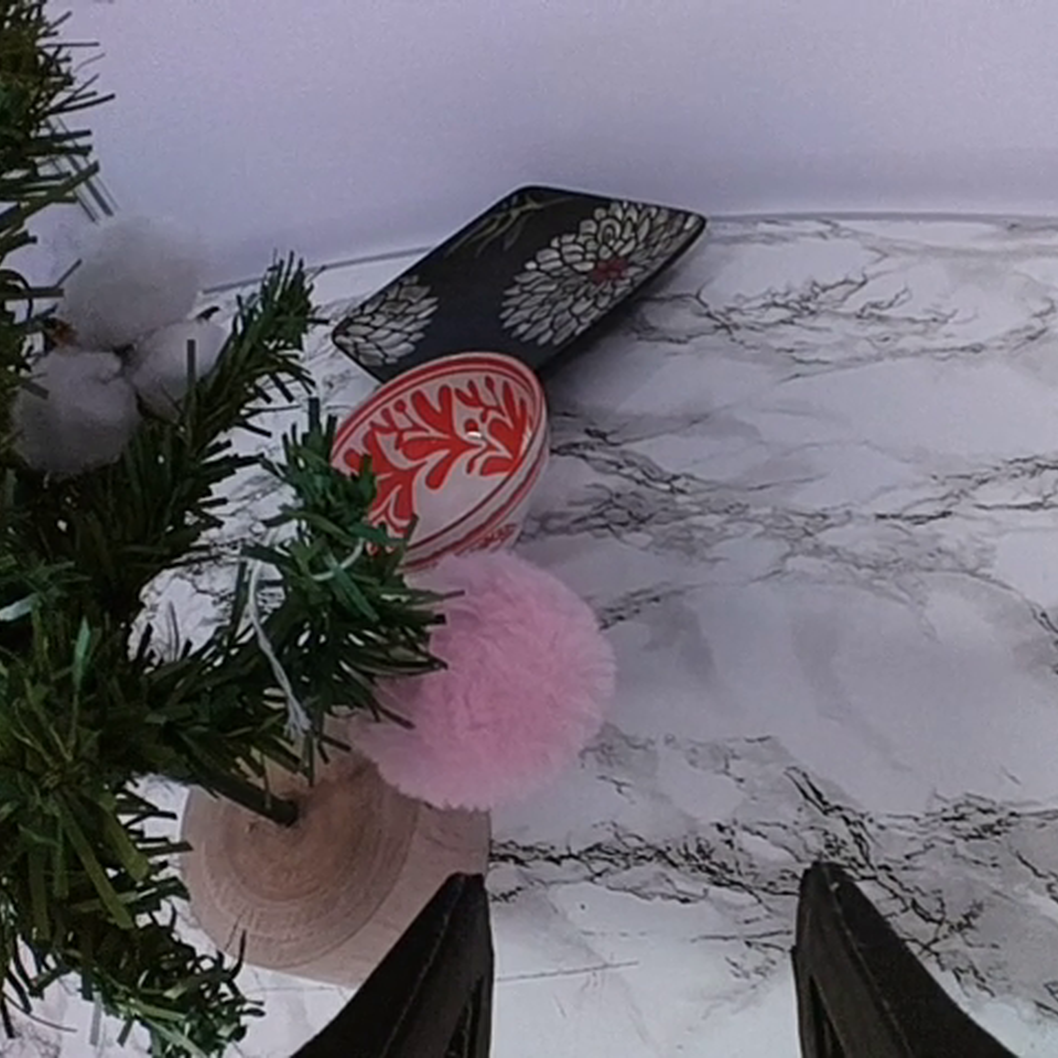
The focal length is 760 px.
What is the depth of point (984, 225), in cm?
38.8
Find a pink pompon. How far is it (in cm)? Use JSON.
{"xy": [490, 684], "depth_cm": 15.2}
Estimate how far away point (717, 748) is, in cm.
25.1
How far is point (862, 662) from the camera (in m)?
0.25
